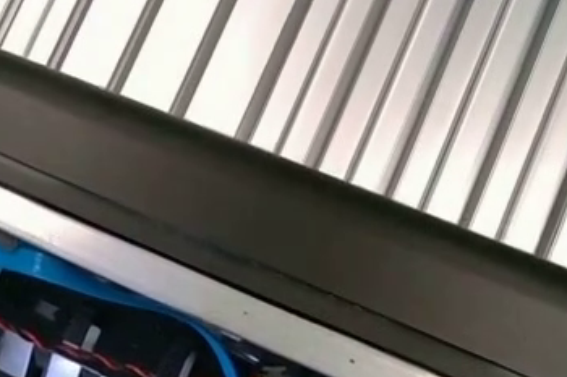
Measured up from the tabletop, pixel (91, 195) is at 18.0 centimetres.
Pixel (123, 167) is 18.2 centimetres above the tabletop.
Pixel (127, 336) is 11.2 centimetres above the tabletop.
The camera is 34.2 centimetres above the tabletop.
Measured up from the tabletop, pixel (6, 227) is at 17.9 centimetres.
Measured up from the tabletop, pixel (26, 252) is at 17.2 centimetres.
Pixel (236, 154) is 17.9 centimetres above the tabletop.
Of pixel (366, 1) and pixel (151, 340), pixel (366, 1) is lower.
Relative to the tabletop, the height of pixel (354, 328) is 18.1 centimetres.
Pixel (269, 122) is 0.0 centimetres above the tabletop.
